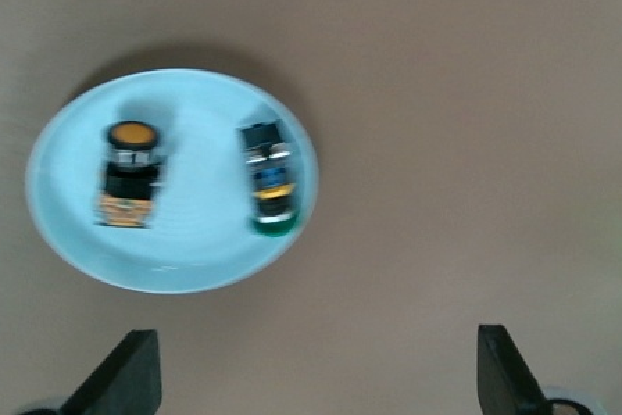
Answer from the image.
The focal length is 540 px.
Give me the width of the light blue dish at x=170, y=181, please. [mm]
Answer: ~190 mm.
Quick one: depth of the blue-and-green switch at x=271, y=178? [mm]
Answer: ~361 mm.
How far is the light blue dish at x=170, y=181 located from the orange switch at x=131, y=168? [mm]
Answer: ~48 mm.
what depth is the orange switch at x=131, y=168 at
[mm]
Answer: ~336 mm.
